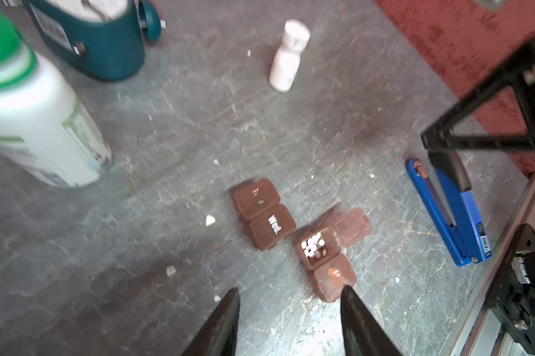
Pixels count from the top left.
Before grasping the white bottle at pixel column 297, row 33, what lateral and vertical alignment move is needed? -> Right 1.2 cm / up 12.4 cm
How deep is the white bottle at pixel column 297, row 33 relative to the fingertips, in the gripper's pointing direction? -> Approx. 22.5 cm
